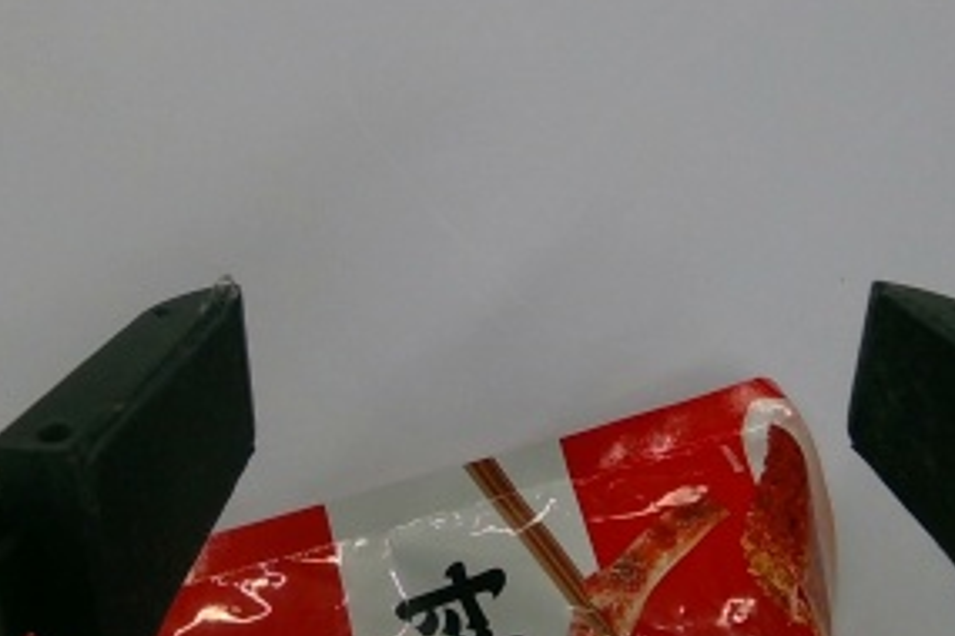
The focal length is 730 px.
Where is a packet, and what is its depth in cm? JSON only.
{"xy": [611, 553], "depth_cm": 15.6}
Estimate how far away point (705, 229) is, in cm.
21.6
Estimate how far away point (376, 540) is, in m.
0.17
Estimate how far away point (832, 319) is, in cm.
19.9
